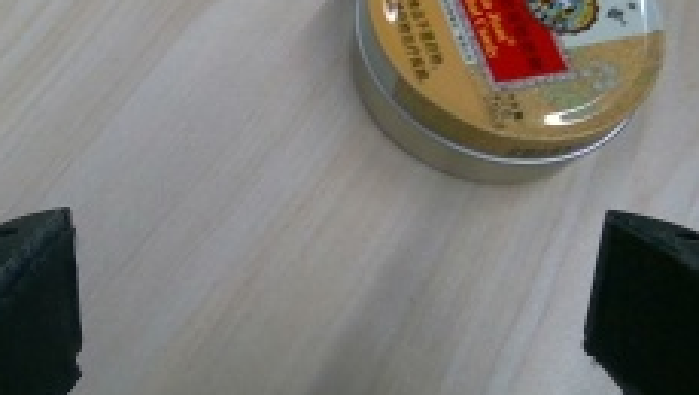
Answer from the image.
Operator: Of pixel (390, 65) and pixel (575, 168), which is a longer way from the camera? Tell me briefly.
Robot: Pixel (575, 168) is farther.
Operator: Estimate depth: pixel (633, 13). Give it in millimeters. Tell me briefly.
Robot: Pixel (633, 13) sits about 161 mm away.
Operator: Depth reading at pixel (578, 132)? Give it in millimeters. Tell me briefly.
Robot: Somewhere near 146 mm.
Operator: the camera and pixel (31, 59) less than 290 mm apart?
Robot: yes
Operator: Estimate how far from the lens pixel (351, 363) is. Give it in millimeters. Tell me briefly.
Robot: That's 143 mm.
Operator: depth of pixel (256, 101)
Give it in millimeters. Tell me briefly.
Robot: 163 mm.
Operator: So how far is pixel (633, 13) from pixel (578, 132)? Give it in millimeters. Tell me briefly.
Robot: approx 37 mm
